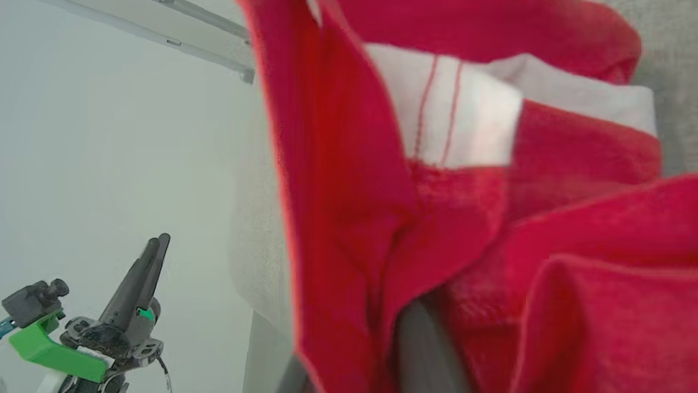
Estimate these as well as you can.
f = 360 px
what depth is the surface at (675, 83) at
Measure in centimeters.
Close to 12.0 cm.
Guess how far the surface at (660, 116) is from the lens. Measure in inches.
It's 4.8 in away.
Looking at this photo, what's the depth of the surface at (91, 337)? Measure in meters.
That's 0.333 m.
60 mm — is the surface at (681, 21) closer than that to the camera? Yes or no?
no
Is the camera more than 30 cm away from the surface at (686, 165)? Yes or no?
no
